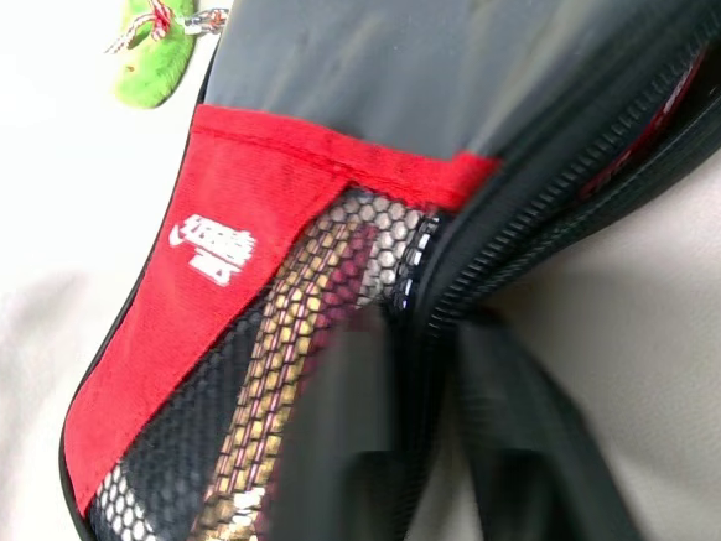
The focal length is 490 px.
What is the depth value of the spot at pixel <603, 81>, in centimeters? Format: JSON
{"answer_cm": 7.5}

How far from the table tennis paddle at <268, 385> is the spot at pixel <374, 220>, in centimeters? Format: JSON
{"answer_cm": 4.0}

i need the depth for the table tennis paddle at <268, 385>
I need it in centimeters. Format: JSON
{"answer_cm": 10.1}

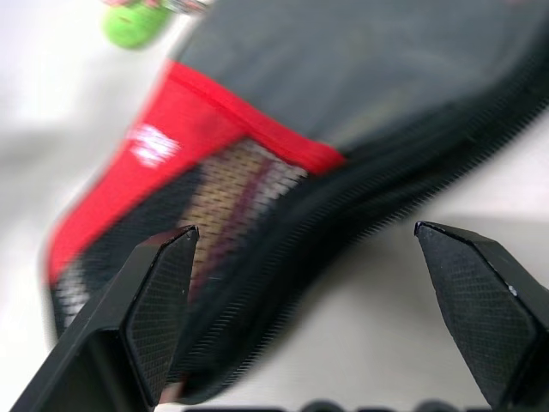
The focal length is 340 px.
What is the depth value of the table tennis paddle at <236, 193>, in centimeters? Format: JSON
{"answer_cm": 13.7}

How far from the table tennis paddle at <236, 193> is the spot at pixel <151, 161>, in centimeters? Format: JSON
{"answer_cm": 4.8}

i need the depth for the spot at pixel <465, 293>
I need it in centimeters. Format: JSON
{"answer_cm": 8.0}

